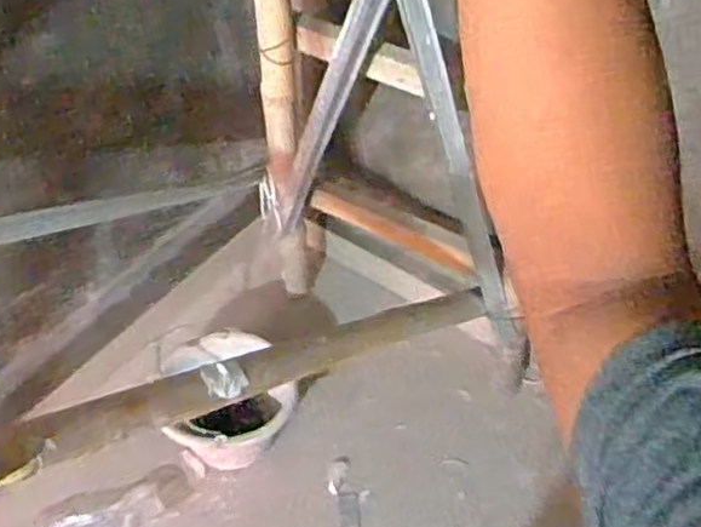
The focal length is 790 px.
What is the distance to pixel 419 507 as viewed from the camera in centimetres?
167.7

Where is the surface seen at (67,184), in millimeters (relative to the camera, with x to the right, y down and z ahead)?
(-574, -159, 1561)

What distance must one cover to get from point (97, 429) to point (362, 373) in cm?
57.4

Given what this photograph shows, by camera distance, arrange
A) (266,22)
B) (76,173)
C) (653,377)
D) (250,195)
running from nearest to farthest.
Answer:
(653,377) → (266,22) → (76,173) → (250,195)

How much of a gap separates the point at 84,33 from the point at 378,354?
0.882 m

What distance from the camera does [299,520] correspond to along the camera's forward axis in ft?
5.466

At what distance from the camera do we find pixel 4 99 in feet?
4.585

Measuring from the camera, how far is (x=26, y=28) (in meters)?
1.367

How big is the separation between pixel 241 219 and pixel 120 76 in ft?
1.482

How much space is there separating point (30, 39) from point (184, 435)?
2.767ft

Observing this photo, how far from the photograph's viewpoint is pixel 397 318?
1.705 meters

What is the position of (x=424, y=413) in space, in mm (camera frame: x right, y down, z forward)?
(155, 320, 1702)

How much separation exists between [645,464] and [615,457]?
1.4cm

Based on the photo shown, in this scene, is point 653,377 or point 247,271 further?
point 247,271

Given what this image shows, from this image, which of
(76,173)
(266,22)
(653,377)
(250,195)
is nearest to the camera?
(653,377)

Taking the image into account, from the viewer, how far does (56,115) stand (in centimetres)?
149.5

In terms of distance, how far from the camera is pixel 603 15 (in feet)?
0.944

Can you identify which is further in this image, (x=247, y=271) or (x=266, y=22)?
(x=247, y=271)

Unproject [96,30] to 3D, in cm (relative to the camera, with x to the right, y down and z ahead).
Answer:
(-48.3, -44.2, 146.5)

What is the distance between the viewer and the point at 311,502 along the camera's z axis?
1679mm

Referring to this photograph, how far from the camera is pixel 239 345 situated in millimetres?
1674

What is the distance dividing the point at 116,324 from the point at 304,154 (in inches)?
22.95

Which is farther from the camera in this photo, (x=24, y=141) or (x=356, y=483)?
(x=356, y=483)
